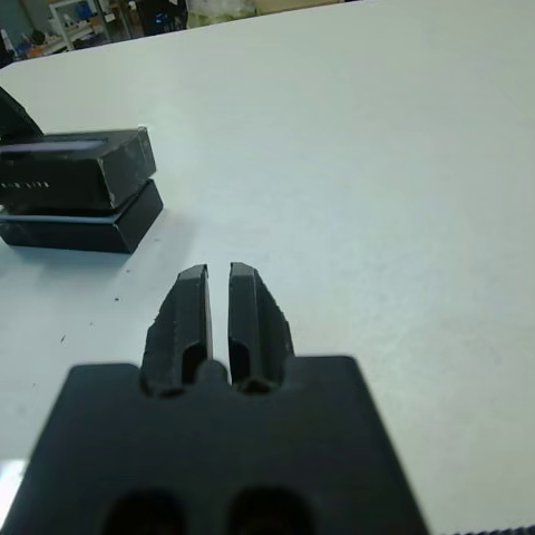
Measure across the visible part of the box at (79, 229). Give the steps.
Actual span ~ 10.9 cm
Endpoints: (9, 244), (161, 212)
Span in the image = sqrt((161 - 9)**2 + (244 - 212)**2) = 155 px
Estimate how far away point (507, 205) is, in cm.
16.5
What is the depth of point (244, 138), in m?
0.274
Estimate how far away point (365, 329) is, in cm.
13.5
